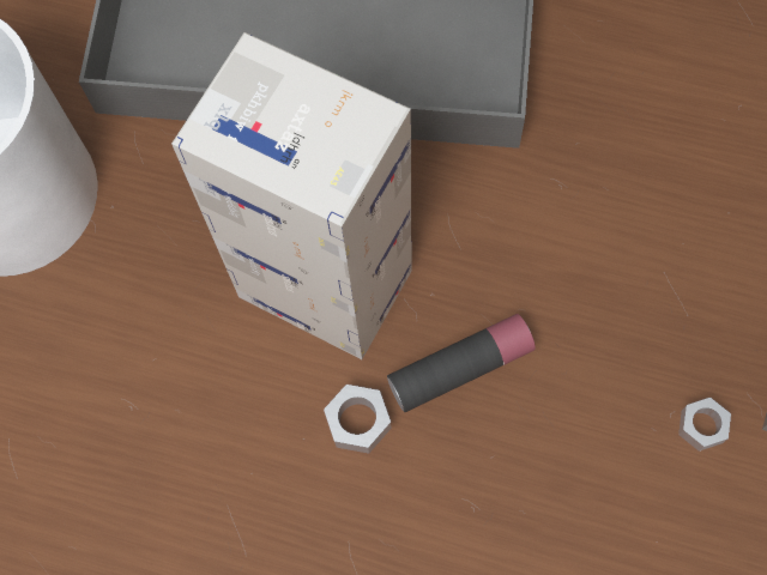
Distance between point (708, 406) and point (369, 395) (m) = 0.148
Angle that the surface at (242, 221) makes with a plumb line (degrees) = 0
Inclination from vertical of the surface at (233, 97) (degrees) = 90
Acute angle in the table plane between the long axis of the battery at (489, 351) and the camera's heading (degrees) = 68
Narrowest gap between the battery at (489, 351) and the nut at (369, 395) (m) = 0.006
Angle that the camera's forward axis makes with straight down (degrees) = 19
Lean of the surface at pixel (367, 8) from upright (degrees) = 90
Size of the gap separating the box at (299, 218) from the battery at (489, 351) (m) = 0.015
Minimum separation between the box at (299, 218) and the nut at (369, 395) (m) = 0.016
